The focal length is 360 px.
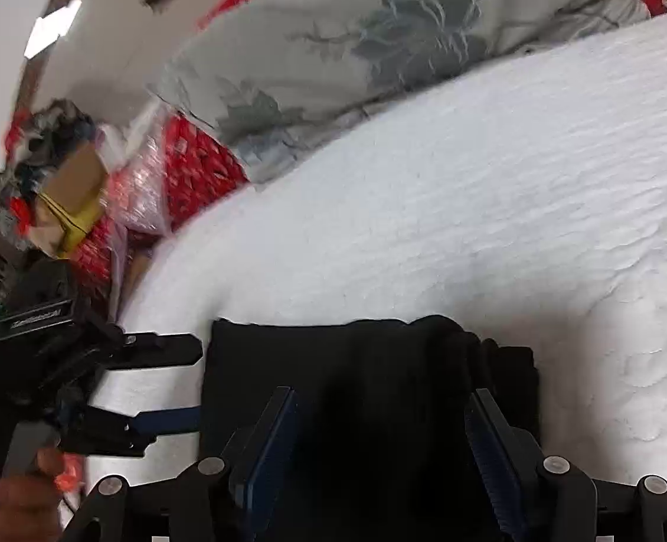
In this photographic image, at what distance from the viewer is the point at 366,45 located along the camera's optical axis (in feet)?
1.172

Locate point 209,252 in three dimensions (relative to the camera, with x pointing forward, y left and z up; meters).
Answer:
(0.514, 0.183, 0.029)

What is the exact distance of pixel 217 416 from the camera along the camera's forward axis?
208 millimetres

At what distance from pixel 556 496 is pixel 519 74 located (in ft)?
1.204

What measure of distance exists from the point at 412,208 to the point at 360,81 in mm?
240

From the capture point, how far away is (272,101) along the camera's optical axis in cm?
44.4

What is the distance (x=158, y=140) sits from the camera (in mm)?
684

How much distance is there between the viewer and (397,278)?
0.755 feet

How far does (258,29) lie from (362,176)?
23.8 centimetres

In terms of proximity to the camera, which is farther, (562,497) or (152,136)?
(152,136)

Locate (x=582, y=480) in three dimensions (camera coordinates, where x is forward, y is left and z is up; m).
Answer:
(0.055, -0.053, -0.045)

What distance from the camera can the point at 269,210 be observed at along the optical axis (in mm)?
450

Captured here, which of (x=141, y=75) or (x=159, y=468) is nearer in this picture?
(x=159, y=468)

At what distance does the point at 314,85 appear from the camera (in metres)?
0.417

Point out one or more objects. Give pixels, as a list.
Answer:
- pants [369, 425]

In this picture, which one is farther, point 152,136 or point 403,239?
point 152,136

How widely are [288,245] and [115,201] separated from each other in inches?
27.92

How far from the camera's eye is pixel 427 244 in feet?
0.755
